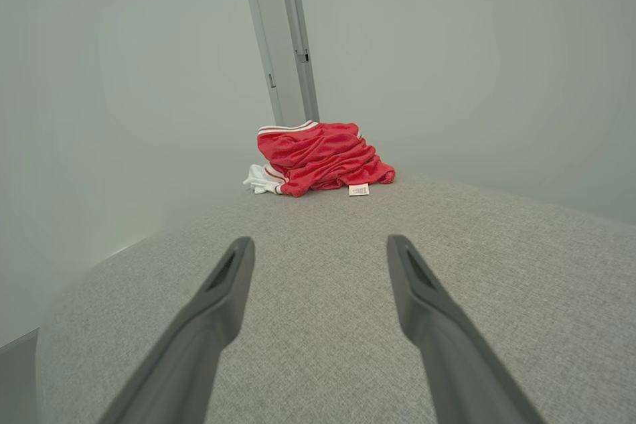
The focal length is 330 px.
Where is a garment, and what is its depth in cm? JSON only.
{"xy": [319, 155], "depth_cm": 44.2}
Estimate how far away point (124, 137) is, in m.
0.734
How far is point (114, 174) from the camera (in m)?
0.743
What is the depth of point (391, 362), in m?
0.212
